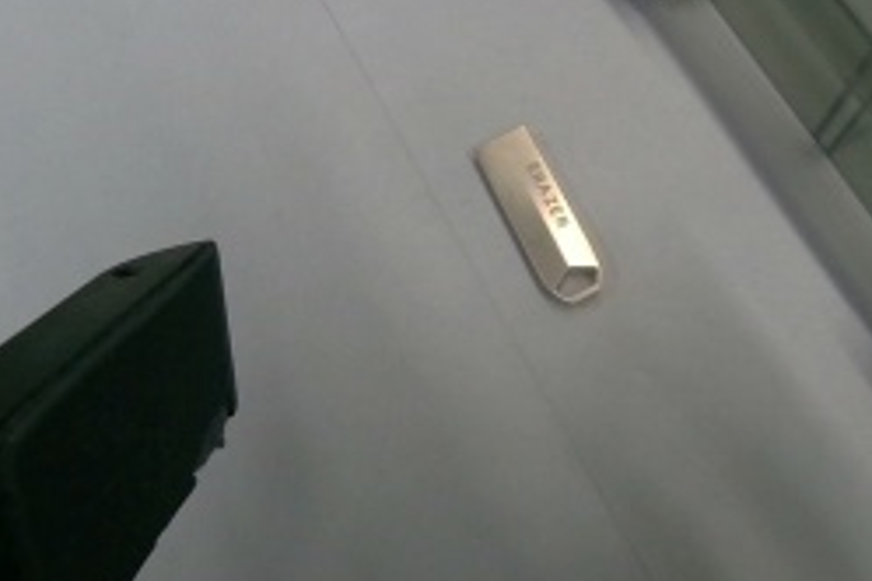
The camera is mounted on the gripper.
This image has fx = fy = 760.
Input: How wide does the small metal USB stick at (544, 215) measure (cm)? Return JSON.
Output: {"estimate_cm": 1.3}
Input: Sanity check: how long is the small metal USB stick at (544, 215) really (cm)? Return JSON.
Output: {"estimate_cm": 3.9}
